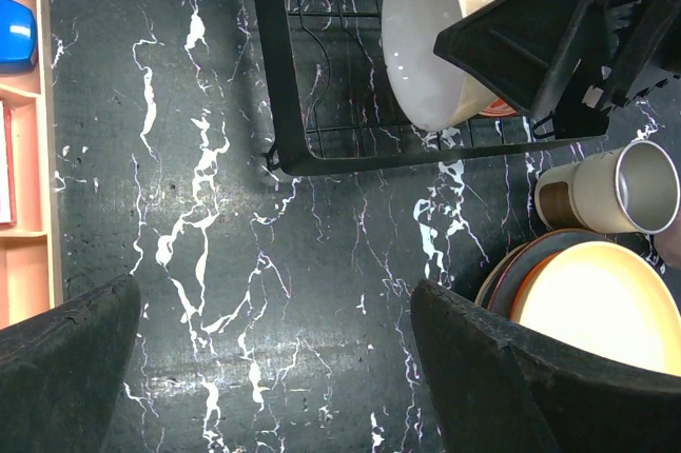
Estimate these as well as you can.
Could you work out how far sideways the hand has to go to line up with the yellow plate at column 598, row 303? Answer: 11.0 inches to the right.
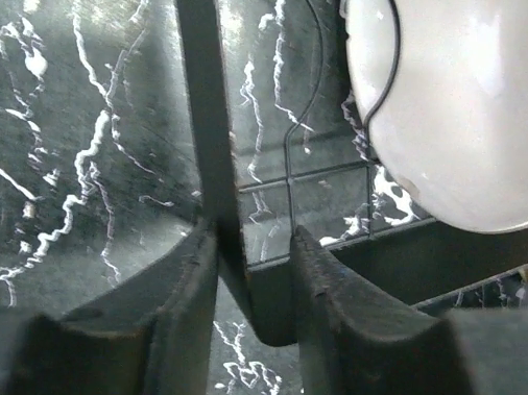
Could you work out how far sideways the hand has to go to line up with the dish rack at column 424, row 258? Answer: 3.0 inches to the right.
